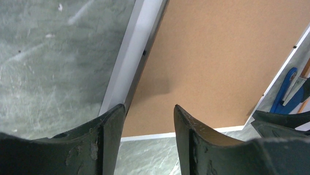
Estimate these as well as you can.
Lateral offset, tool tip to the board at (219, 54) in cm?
Right: 9 cm
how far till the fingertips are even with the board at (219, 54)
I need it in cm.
8 cm
